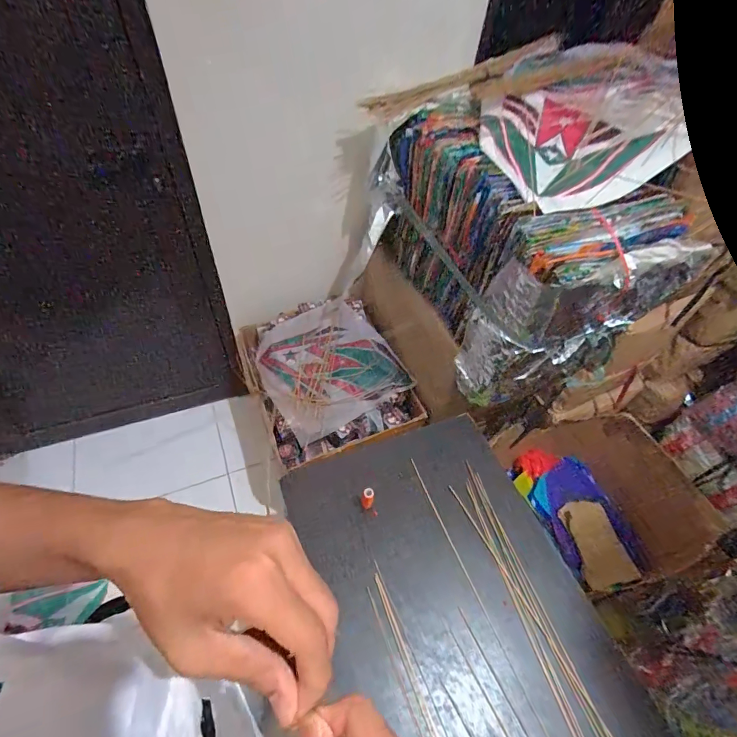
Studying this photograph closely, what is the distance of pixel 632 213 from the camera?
727 mm

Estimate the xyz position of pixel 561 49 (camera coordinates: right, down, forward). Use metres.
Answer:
(0.456, -0.754, 0.947)

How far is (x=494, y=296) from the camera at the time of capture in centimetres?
78.7

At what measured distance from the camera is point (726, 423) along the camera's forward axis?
121.6 cm

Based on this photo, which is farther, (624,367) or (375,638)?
(624,367)

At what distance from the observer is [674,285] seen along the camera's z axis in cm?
76.2

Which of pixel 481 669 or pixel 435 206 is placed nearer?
pixel 481 669

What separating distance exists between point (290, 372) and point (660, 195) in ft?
3.110

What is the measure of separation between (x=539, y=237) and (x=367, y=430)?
0.700 meters

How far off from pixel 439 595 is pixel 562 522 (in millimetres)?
776

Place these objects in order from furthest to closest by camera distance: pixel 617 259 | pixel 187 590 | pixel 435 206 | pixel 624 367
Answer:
pixel 624 367 > pixel 435 206 > pixel 617 259 > pixel 187 590

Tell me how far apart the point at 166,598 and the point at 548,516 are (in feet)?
4.022

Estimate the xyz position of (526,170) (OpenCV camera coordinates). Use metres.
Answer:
(0.291, -0.364, 0.736)

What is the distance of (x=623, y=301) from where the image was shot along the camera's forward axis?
0.749 m

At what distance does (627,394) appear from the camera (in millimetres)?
1348

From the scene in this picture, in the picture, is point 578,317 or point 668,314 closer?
point 578,317

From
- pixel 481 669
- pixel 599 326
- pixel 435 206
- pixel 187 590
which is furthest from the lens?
pixel 435 206

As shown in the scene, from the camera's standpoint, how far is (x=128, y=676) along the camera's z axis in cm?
26.7

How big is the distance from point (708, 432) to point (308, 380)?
4.135ft

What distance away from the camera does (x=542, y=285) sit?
66.2 centimetres

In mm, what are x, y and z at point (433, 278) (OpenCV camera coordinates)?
(166, -229, 1020)

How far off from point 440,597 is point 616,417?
97.5 centimetres

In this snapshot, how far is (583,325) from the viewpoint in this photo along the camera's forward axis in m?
0.776
